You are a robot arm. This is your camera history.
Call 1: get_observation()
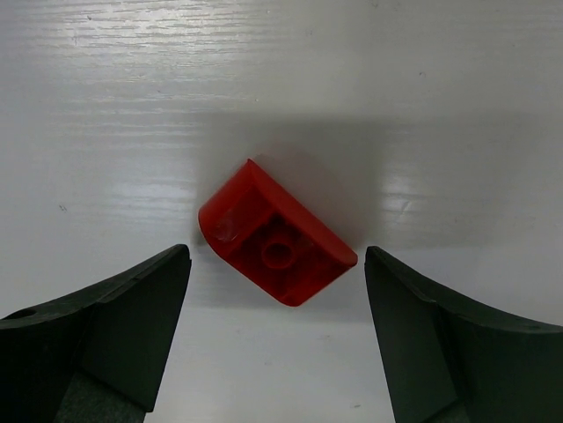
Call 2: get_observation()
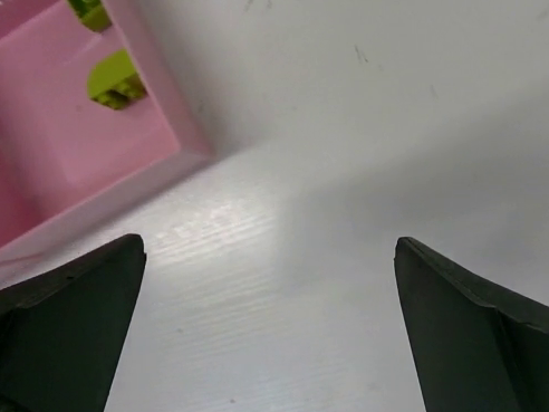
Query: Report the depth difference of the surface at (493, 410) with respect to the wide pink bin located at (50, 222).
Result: -173 mm.
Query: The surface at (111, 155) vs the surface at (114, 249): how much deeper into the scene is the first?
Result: 189 mm.
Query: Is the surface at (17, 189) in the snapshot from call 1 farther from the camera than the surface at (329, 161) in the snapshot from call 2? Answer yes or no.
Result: No.
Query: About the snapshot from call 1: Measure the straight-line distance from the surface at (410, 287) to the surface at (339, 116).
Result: 65 mm.
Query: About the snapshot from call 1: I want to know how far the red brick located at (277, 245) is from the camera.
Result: 134 mm.
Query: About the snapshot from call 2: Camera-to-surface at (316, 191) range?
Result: 301 mm.
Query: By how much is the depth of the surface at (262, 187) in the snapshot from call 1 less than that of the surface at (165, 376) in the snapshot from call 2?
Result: 200 mm.
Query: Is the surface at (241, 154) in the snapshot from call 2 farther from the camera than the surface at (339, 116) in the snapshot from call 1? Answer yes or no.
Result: Yes.
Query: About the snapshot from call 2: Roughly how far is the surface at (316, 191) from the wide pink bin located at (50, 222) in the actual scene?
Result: 165 mm.
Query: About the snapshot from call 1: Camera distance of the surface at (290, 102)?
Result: 124 mm.
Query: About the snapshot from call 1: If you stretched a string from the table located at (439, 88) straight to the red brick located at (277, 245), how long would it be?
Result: 82 mm.
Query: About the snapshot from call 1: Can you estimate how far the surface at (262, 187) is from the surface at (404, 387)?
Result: 76 mm.
